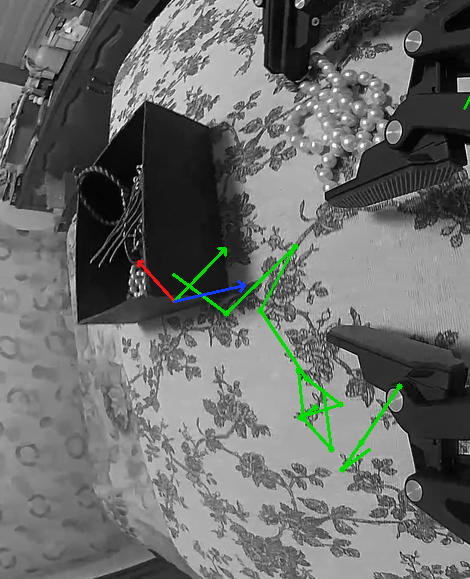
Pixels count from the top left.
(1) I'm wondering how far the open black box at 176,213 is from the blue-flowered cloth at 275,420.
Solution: Roughly 12.9 centimeters
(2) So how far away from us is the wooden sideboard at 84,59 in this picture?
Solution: Roughly 101.7 centimeters
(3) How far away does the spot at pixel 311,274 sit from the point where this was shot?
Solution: Roughly 15.3 centimeters
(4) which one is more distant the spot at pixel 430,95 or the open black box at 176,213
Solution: The open black box at 176,213
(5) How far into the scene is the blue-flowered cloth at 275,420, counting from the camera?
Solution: Roughly 16.7 centimeters
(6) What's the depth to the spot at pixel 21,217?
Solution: Roughly 183.7 centimeters
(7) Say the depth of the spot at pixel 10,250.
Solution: Roughly 169.0 centimeters
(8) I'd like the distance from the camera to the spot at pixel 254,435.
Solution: Roughly 17.7 centimeters
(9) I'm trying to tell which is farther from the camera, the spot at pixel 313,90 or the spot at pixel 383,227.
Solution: The spot at pixel 313,90
